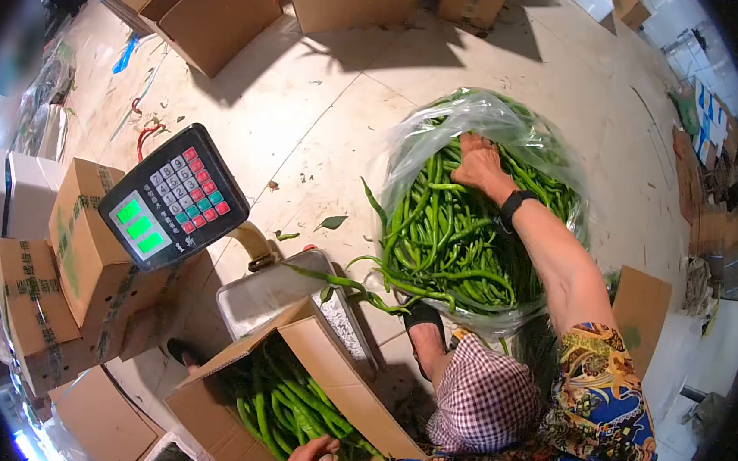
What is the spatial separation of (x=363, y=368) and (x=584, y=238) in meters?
0.566

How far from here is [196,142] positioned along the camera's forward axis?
0.259m

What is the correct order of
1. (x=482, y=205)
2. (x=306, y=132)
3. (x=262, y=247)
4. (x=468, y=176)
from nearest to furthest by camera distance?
(x=468, y=176) → (x=482, y=205) → (x=262, y=247) → (x=306, y=132)

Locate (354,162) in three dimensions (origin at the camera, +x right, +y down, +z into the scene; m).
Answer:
(-0.035, -0.170, 0.646)

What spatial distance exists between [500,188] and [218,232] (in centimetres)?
42.1

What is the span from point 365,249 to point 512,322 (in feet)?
1.329

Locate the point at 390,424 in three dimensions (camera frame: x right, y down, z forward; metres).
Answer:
(0.030, 0.257, 0.281)

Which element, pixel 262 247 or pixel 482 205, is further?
pixel 262 247

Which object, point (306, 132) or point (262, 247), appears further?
point (306, 132)

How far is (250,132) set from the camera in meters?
0.640

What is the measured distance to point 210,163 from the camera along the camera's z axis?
280mm

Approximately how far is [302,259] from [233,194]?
0.854 ft

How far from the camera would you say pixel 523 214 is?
12.41 inches

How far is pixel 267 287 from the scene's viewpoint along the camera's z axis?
1.766 ft

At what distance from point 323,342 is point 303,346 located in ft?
0.134

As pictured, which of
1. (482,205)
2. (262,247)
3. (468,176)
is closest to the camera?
(468,176)

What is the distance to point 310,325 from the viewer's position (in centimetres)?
28.5

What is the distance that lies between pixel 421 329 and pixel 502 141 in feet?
1.491

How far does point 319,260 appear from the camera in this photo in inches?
21.59

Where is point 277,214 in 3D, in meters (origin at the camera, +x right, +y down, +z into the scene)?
(-0.229, -0.039, 0.633)

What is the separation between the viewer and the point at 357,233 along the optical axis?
2.091 ft

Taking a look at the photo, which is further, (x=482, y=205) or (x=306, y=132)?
(x=306, y=132)

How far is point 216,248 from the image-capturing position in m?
0.635
